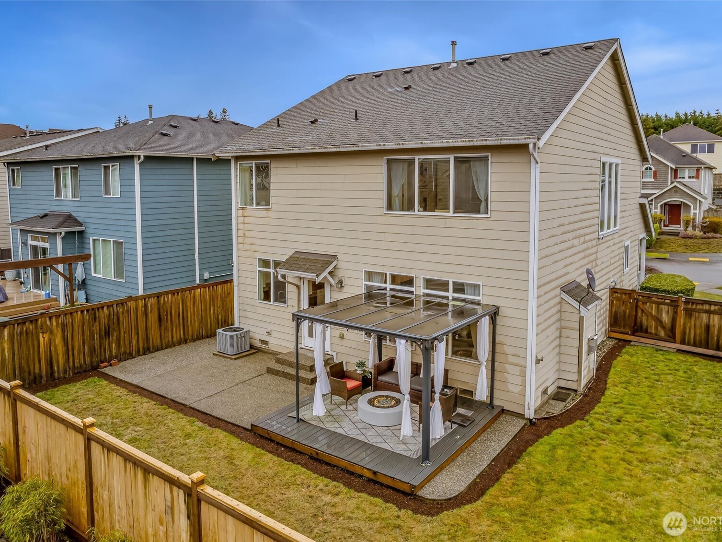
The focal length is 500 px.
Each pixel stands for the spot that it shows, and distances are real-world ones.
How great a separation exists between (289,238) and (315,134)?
2.79 m

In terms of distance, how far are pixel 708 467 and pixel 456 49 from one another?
39.8ft

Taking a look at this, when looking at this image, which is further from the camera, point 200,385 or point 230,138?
point 230,138

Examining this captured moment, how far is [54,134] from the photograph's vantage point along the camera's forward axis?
91.0 feet

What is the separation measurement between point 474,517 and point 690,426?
17.3 feet

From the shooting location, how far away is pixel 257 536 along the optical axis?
432cm

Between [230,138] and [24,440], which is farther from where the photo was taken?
[230,138]

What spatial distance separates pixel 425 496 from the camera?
24.0 feet

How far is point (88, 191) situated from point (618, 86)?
18224mm

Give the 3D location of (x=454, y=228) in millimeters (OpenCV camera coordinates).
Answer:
(1939, -889, 10355)

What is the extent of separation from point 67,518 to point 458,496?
17.1ft

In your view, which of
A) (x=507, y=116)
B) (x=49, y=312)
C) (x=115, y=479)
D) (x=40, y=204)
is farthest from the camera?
(x=40, y=204)

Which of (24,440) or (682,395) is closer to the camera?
(24,440)

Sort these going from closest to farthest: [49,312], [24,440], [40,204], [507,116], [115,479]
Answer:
[115,479] → [24,440] → [507,116] → [49,312] → [40,204]

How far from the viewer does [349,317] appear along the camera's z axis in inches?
367

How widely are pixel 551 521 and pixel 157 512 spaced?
497cm

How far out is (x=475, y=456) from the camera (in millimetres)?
8433

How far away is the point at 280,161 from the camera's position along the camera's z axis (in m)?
13.2

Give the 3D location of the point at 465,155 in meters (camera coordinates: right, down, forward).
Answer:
(2.10, -2.32, 10.04)

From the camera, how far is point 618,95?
13.7 metres

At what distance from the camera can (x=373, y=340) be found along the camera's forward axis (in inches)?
417

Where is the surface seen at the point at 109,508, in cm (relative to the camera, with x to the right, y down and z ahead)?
(-285, 270, 578)

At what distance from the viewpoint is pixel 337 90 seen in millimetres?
16382
